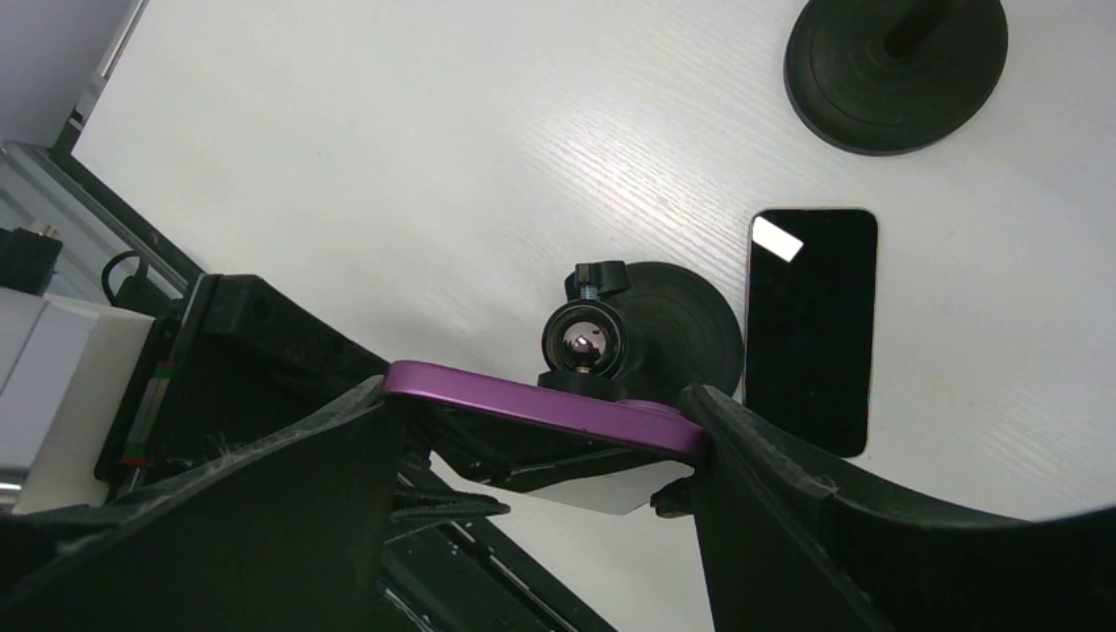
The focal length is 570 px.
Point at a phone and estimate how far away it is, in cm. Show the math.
Position in the image: (811, 260)
Edges: (746, 327), (871, 334)
Apparent size = √((871 − 746)² + (334 − 327)²) = 125 px
True size ≈ 7.0 cm
Depth = focal length × true size / apparent size = 570 × 7.0 / 125 = 31.9 cm
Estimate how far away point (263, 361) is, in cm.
18.5
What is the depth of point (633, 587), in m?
0.373
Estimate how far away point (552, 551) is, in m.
0.386
